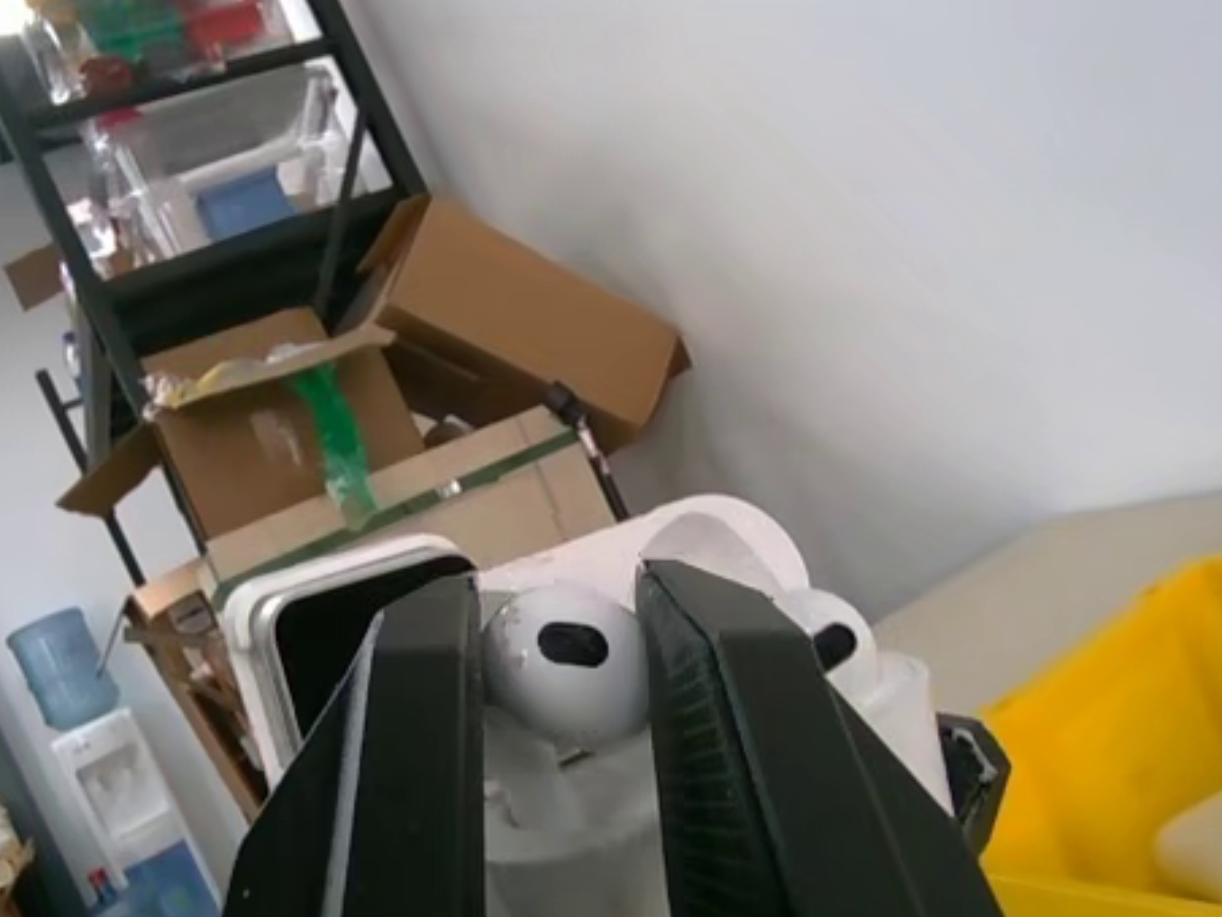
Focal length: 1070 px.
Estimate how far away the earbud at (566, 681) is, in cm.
9.4
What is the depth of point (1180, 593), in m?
0.402
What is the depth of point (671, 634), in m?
0.086
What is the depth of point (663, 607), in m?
0.090
